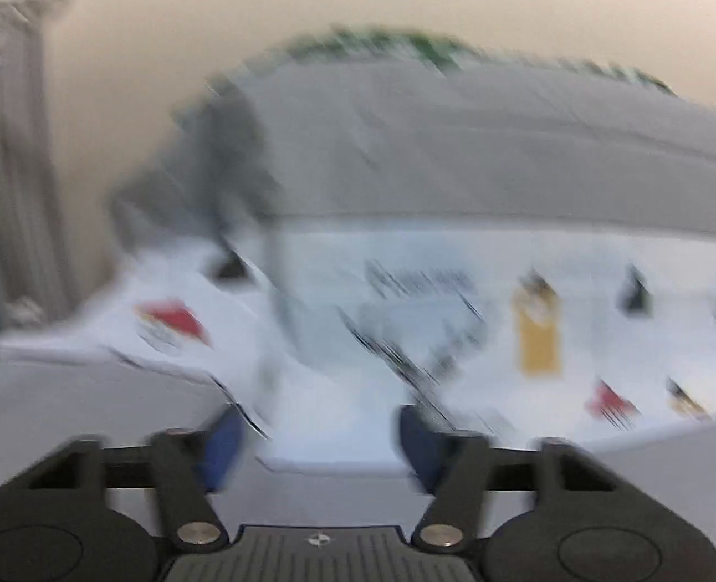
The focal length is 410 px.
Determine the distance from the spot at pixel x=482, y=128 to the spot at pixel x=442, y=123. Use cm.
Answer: 5.3 cm
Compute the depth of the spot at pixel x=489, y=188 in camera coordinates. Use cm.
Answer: 49.9 cm
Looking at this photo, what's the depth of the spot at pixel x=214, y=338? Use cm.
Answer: 34.3 cm
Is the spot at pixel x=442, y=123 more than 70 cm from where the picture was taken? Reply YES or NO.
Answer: NO
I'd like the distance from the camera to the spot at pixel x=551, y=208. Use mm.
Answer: 503 mm
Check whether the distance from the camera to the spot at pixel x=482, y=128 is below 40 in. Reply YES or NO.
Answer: YES
